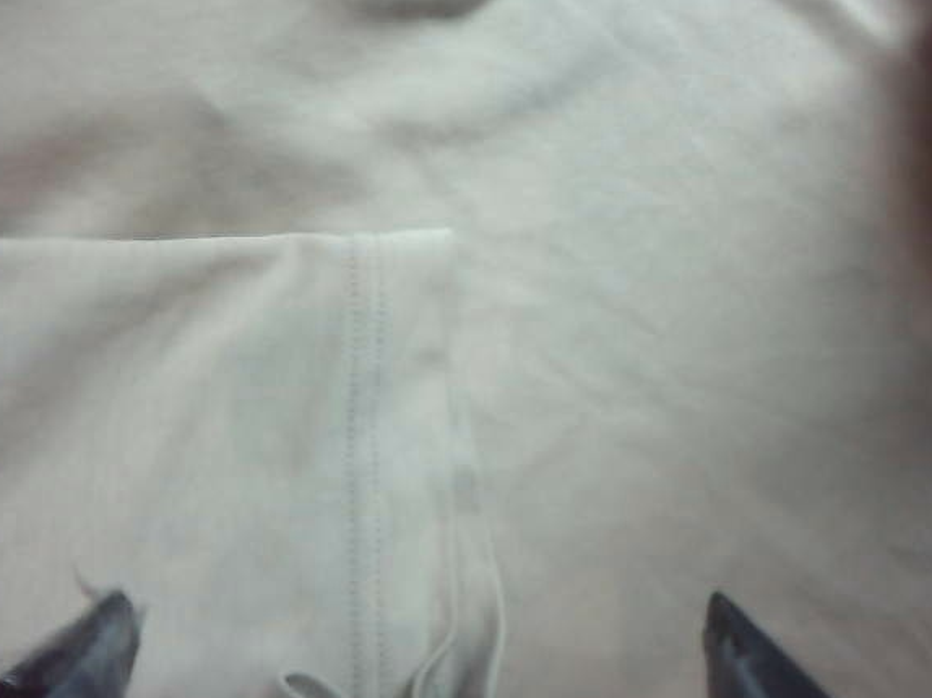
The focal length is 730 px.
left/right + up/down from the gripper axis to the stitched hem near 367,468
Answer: 0.8 inches to the left, 1.4 inches down
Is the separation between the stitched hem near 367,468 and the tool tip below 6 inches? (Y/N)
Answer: Y
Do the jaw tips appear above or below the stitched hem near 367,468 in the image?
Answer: below
